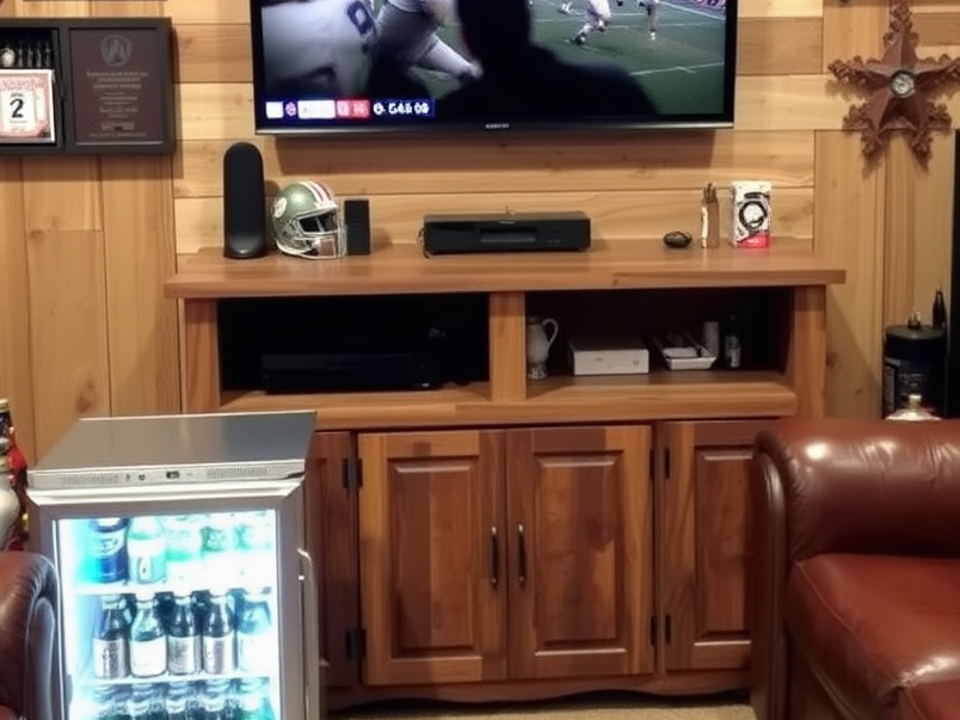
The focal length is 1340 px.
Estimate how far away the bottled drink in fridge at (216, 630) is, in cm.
253.3
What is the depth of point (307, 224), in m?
3.277
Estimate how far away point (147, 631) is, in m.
2.525
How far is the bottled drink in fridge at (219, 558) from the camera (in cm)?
256.2
